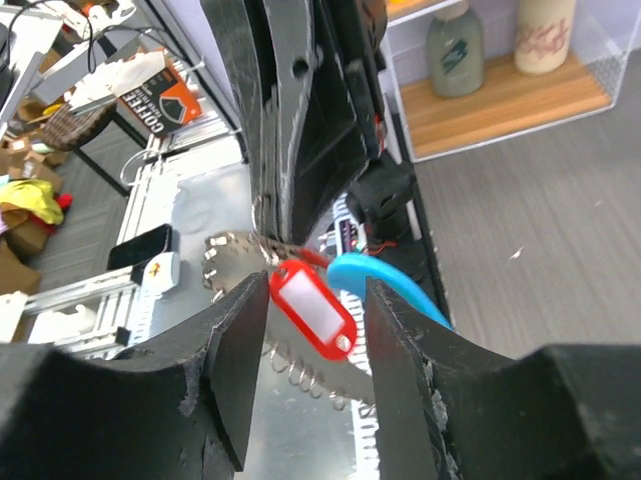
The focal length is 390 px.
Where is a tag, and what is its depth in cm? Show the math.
Location: (301, 294)
Endpoints: (296, 325), (333, 293)
Apparent size = sqrt((333 - 296)**2 + (325 - 293)**2) = 49 px
Actual size ~ 2.1 cm
Depth = focal length * actual size / apparent size = 390 * 2.1 / 49 = 16.7 cm
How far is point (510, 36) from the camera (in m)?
0.666
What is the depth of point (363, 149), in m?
0.211
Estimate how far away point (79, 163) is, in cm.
264.9
